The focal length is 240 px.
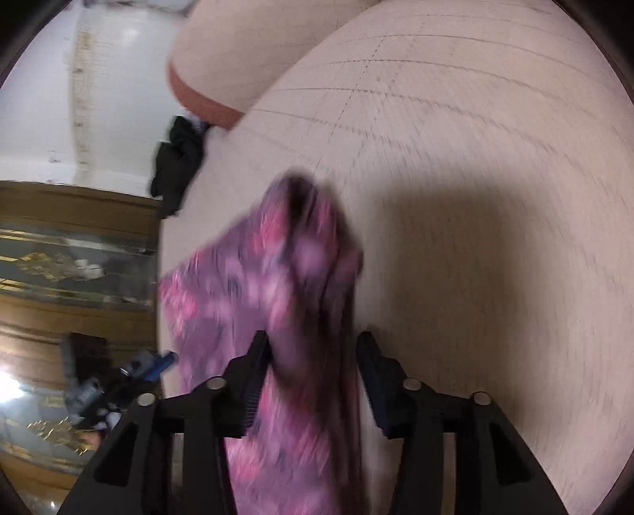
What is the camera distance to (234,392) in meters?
0.07

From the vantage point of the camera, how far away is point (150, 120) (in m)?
0.68

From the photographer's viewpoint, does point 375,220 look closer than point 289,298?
No

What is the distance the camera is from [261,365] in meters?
0.10

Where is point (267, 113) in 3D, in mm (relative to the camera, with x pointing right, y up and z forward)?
(-65, 236, 299)

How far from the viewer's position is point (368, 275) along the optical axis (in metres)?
0.14

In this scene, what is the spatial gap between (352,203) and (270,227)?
0.06 m

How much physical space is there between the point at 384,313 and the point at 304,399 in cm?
6.4

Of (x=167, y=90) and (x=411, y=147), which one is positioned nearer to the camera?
(x=411, y=147)

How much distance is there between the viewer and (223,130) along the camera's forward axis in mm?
451

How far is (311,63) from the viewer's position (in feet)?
0.77

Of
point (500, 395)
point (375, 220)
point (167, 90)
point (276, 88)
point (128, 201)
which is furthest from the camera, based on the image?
point (128, 201)

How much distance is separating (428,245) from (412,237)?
11 mm

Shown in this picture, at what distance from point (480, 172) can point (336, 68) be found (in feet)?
0.67

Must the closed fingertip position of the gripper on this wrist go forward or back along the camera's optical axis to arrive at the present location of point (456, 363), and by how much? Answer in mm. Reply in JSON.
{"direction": "back", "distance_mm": 34}

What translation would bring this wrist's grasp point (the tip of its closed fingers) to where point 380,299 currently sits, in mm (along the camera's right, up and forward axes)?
(38, 22, 5)

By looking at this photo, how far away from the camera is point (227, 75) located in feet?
1.02

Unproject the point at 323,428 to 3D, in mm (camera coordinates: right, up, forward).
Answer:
(6, -83, 110)

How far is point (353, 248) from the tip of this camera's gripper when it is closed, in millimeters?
60

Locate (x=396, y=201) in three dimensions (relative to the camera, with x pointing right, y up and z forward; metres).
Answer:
(0.049, 0.042, 0.132)

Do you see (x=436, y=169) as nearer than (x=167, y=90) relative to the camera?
Yes

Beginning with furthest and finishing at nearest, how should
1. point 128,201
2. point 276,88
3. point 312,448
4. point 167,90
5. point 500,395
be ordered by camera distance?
1. point 128,201
2. point 167,90
3. point 276,88
4. point 312,448
5. point 500,395

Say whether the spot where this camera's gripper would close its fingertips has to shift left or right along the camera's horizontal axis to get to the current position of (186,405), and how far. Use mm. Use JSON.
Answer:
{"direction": "left", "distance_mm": 44}

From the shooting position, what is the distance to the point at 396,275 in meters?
0.13

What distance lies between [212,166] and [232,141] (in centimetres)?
8.5

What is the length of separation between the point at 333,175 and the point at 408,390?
156 mm

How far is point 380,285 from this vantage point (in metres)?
0.14
